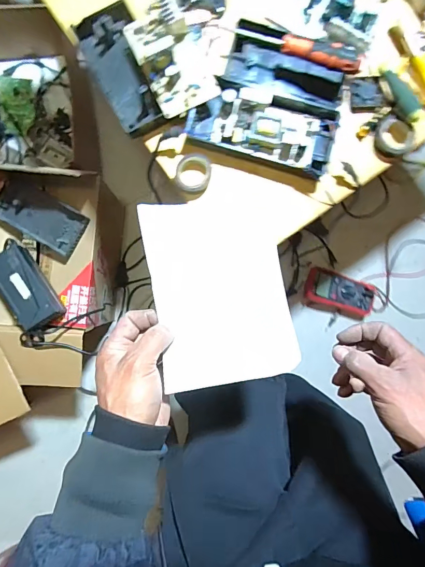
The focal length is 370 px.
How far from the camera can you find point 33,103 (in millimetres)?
943

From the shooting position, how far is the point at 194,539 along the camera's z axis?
0.391 meters

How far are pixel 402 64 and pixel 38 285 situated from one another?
676 mm

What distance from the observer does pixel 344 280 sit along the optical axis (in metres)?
0.984

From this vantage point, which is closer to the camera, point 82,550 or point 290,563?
point 82,550

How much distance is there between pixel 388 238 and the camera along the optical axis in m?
1.017

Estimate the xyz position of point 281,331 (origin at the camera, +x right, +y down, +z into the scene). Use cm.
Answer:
(6.7, 4.7, 35.7)

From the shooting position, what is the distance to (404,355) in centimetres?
36.1

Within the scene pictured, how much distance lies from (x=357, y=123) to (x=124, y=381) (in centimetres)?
42.7

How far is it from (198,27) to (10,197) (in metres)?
0.470

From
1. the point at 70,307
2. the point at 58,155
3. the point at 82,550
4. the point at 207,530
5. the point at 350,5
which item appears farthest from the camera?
the point at 58,155

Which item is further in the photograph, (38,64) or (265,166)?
(38,64)

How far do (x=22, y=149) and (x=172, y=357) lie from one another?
874 mm

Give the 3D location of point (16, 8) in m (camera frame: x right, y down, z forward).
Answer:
(-0.471, -0.662, 0.883)

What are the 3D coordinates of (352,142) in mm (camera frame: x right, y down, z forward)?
(184, -185, 481)

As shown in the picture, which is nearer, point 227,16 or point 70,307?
point 227,16

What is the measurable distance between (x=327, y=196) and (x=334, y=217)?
0.627 m

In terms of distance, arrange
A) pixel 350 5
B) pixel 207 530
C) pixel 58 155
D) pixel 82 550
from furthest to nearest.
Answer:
1. pixel 58 155
2. pixel 350 5
3. pixel 207 530
4. pixel 82 550

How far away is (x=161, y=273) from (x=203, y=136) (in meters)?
0.218

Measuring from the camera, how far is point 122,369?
325 millimetres

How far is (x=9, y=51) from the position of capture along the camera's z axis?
93.6 centimetres

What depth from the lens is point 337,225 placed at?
1.065 m

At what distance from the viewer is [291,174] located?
1.550 ft
